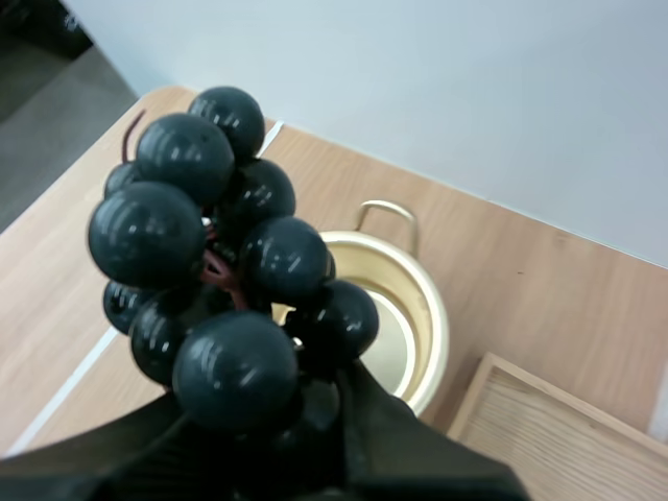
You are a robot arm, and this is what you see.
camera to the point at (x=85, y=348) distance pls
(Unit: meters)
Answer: Around 0.396 meters
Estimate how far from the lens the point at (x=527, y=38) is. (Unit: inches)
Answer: Around 10.0 inches
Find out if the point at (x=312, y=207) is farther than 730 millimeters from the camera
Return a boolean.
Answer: False
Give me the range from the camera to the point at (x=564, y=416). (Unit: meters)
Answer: Around 0.301 meters
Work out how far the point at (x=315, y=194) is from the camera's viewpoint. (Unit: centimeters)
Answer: Around 44.7 centimeters
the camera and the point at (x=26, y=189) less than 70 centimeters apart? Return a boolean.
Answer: False
